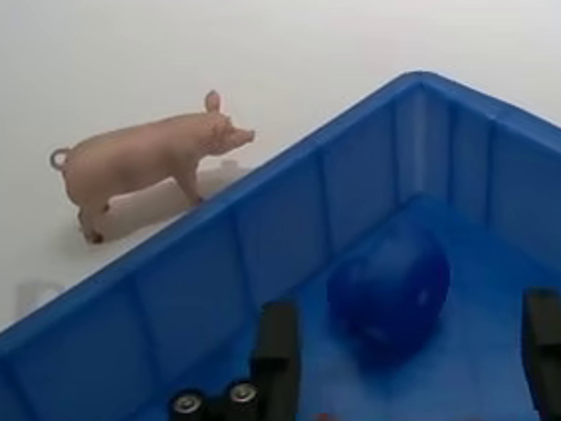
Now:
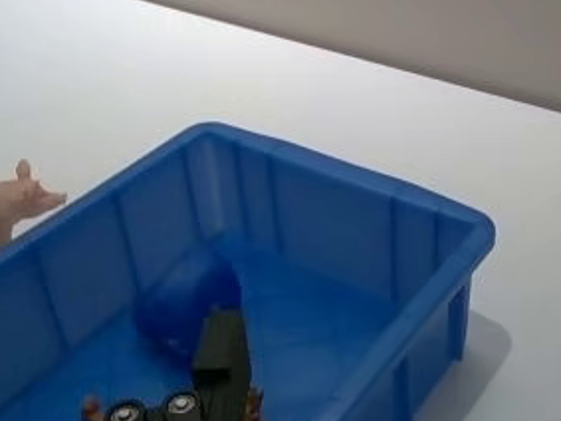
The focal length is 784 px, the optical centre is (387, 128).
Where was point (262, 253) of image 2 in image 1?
[466, 225]
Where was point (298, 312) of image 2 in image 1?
[508, 305]
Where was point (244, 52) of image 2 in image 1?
out of view
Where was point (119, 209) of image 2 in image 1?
[322, 169]
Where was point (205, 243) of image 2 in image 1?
[401, 206]
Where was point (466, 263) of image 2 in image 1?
out of view
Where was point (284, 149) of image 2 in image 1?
[512, 117]
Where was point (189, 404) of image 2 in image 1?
on the gripper
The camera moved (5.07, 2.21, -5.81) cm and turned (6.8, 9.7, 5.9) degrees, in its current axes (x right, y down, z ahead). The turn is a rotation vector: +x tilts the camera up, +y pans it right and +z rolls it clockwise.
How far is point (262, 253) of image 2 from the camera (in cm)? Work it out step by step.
Same point in image 1: (466, 225)
Lens distortion: small
Corrected for the turn = (466, 225) rotated by (-6.8, -9.7, -5.9) degrees = (348, 319)
Shift in x = 348 - 262 = 86 px
Pixels from centre = 348 - 387 = -39 px
Depth = (focal length * move right - pixels from centre * move ahead) / shift = (784 * 5.07 - (-39) * (-5.81)) / 86 = (3974.88 - 226.59) / 86 = 3748.29 / 86 = 43.6 cm
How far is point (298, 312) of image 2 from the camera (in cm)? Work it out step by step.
Same point in image 1: (508, 305)
Lens distortion: small
Corrected for the turn = (508, 305) rotated by (-6.8, -9.7, -5.9) degrees = (399, 396)
Shift in x = 399 - 298 = 101 px
Pixels from centre = 399 - 387 = 12 px
Depth = (focal length * move right - pixels from centre * move ahead) / shift = (784 * 5.07 - 12 * (-5.81)) / 101 = (3974.88 - (-69.72)) / 101 = 4044.6 / 101 = 40.0 cm
